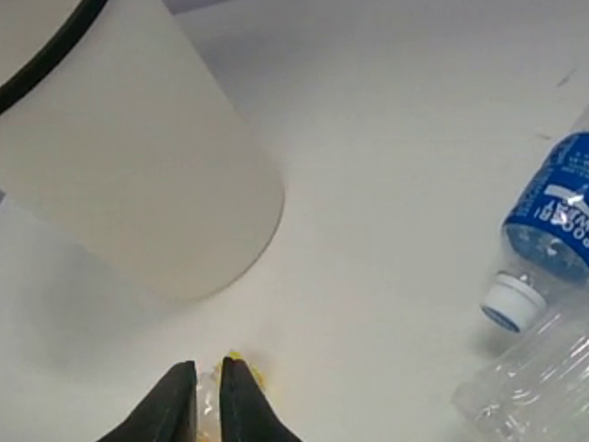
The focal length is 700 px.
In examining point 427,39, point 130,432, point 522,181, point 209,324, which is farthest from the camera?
point 427,39

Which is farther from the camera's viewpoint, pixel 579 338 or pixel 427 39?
pixel 427 39

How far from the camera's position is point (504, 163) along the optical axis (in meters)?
0.507

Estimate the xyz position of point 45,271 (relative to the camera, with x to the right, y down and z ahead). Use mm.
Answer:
(-262, 53, 715)

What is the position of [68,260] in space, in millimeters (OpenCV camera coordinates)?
(-234, 41, 704)

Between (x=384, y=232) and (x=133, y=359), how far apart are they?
0.233 meters

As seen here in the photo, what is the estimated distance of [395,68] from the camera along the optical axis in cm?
62.4

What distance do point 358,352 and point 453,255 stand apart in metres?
0.092

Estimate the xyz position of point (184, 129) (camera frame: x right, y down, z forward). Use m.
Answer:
(-0.075, -0.061, 0.477)

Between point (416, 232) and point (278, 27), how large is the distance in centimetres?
34.0

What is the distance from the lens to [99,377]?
58.0cm

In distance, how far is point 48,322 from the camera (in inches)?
26.02

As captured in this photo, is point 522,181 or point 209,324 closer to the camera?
point 522,181

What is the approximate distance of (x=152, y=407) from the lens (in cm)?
11.0

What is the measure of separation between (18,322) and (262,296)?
297 millimetres

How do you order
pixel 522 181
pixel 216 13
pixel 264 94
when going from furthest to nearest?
pixel 216 13 → pixel 264 94 → pixel 522 181

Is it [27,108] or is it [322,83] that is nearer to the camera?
[27,108]

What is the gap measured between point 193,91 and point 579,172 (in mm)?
247

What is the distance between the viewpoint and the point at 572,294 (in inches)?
15.15

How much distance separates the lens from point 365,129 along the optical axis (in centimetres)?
59.7

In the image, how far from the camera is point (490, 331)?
437mm

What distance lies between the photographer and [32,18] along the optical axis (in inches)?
21.02

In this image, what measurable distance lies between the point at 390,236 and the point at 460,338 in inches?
4.07
